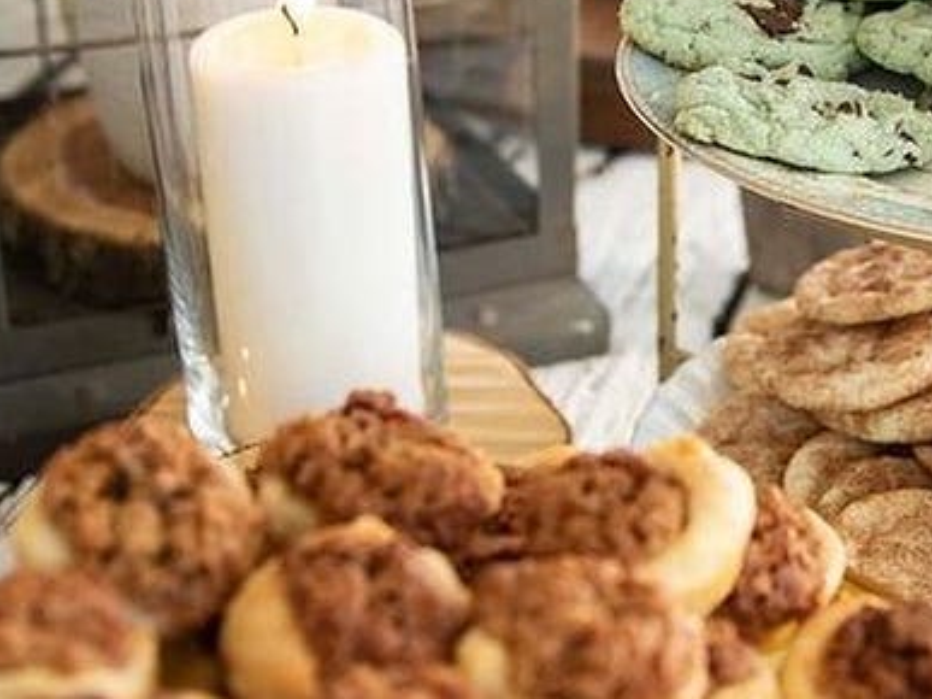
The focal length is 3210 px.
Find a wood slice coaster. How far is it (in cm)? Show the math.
Position in the image: (470, 401)
Endpoints: (143, 406), (567, 420)
Size in pixels = √((567 − 143)² + (420 − 406)²) = 424 px
Physical size ≈ 13.8 cm
Depth = focal length × physical size / size in pixels = 3210 × 13.8 / 424 = 104.5 cm
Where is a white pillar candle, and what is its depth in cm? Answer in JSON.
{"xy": [309, 208], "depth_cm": 94.0}
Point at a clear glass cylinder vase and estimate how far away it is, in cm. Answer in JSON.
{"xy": [280, 75], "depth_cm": 92.3}
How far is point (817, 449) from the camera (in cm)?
102.3
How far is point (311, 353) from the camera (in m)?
0.963
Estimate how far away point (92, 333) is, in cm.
116.9
